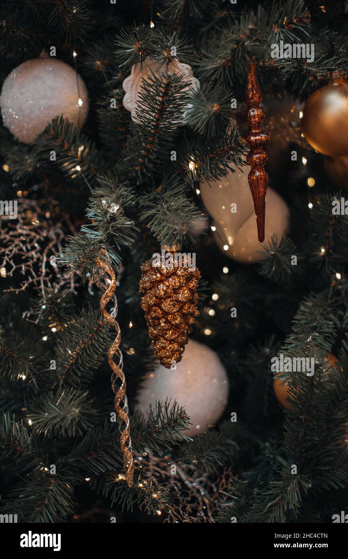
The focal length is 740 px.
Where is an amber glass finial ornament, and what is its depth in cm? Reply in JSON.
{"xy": [256, 149], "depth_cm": 62.2}
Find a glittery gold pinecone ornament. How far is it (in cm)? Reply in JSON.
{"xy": [170, 301], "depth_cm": 62.9}
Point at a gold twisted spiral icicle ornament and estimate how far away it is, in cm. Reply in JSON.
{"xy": [117, 367], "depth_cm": 61.4}
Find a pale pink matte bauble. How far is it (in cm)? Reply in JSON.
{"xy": [190, 387], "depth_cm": 69.7}
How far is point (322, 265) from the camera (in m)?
0.716
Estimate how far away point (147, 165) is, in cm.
63.6
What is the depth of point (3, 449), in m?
0.622
